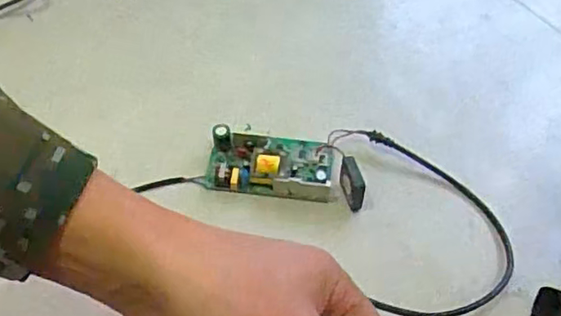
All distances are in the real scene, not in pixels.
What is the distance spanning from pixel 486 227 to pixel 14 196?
448 mm

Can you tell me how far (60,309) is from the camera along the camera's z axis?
1.547ft

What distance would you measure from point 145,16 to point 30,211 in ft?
1.796

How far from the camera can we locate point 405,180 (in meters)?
0.586

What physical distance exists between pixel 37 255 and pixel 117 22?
1.795 feet

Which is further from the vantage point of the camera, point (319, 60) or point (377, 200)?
point (319, 60)

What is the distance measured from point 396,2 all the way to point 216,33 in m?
0.234

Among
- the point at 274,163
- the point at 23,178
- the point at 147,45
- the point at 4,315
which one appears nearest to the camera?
the point at 23,178

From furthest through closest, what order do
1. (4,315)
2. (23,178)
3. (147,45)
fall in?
1. (147,45)
2. (4,315)
3. (23,178)

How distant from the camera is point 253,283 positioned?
255mm

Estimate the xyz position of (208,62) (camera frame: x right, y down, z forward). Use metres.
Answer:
(-0.089, -0.118, 0.719)

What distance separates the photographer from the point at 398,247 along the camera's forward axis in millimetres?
550

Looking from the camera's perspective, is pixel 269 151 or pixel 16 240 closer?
pixel 16 240

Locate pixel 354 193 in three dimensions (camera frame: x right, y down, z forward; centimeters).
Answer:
(7.0, 3.3, 54.9)

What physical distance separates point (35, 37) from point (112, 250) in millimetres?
569

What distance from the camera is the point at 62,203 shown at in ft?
0.804

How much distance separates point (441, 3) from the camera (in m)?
0.748

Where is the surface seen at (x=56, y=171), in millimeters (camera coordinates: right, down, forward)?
(-96, 6, 249)

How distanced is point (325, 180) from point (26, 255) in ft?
1.109

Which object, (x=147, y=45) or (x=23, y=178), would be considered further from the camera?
(x=147, y=45)

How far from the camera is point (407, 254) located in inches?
21.51

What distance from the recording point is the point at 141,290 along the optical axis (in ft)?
0.834

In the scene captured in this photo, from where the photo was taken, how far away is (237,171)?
568mm
